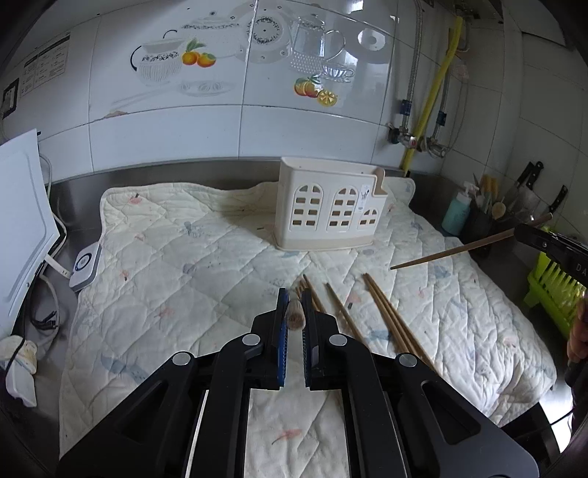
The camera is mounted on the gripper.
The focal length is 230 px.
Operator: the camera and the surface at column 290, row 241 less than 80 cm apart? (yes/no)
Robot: Yes
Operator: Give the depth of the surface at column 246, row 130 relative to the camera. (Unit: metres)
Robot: Approx. 0.407 m
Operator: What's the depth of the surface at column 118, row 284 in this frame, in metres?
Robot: Approx. 0.249 m
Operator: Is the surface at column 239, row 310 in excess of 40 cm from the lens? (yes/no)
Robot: No
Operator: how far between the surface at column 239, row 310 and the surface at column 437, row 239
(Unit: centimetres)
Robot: Approx. 47.8 cm
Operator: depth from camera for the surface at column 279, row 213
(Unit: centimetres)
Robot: Approx. 36.3 cm
